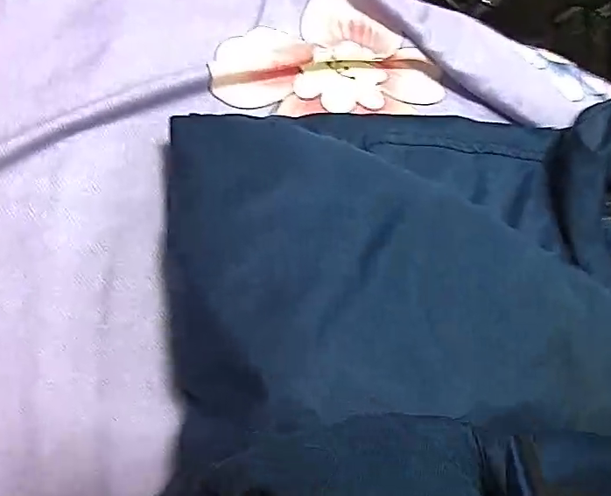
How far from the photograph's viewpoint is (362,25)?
1.137 feet

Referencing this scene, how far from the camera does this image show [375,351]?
24.5 centimetres

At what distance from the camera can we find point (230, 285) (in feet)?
0.788

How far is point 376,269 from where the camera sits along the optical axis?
0.257 metres

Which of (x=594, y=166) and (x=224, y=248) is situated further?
(x=594, y=166)

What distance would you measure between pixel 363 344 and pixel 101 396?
12.9 centimetres

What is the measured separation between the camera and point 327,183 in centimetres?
26.1

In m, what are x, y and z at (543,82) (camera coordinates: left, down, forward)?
(-0.201, -0.152, 0.428)

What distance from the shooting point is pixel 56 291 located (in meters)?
0.243

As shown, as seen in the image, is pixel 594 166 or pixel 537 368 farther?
pixel 594 166

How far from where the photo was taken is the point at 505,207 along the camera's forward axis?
1.081 feet

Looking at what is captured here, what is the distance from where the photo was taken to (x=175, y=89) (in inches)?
11.48

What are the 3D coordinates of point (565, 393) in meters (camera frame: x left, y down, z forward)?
(-0.142, 0.080, 0.263)

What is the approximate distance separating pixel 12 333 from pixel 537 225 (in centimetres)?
31.7

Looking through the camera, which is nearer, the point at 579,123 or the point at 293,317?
the point at 293,317

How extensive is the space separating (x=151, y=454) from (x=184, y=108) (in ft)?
0.592

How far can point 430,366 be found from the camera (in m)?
0.252

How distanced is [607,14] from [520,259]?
1.334 m

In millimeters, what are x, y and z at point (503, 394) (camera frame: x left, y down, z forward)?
(-101, 76, 257)

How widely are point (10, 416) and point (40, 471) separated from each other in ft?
0.094

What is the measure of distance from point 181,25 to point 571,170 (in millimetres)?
274
